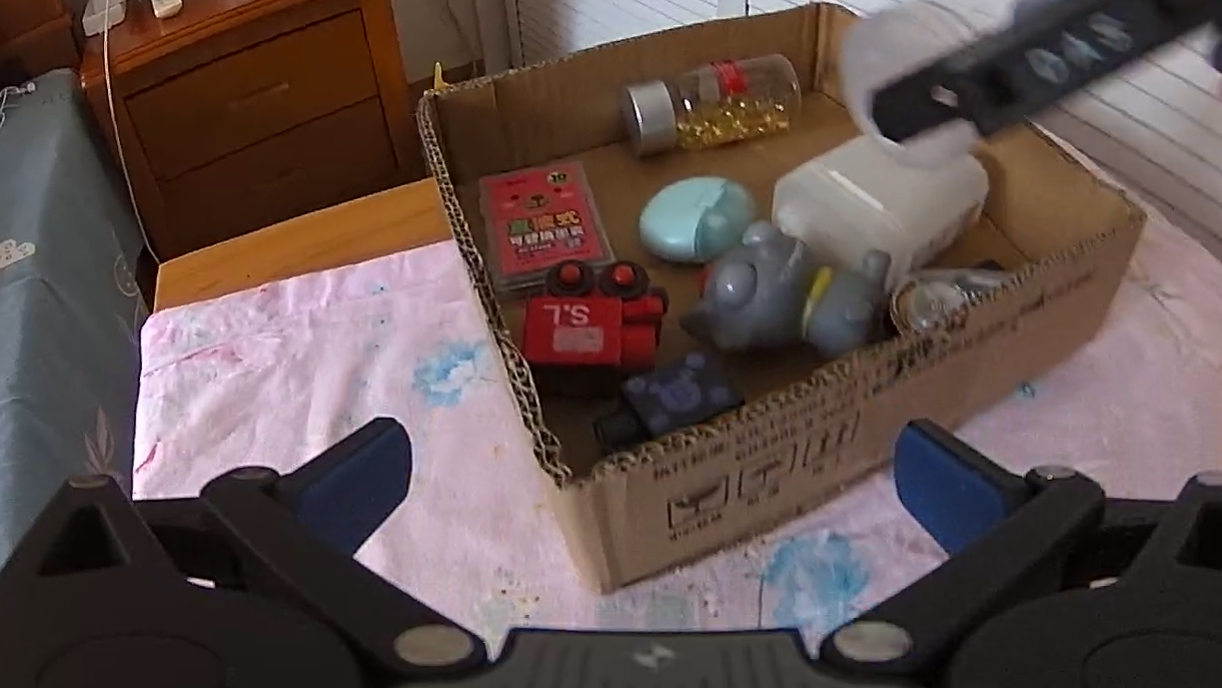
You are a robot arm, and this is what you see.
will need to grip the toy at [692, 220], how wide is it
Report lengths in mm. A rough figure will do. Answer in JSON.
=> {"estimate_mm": 51}
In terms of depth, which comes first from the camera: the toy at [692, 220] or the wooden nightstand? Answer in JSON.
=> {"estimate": "toy"}
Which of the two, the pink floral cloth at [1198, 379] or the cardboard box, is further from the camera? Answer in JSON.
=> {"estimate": "pink floral cloth"}
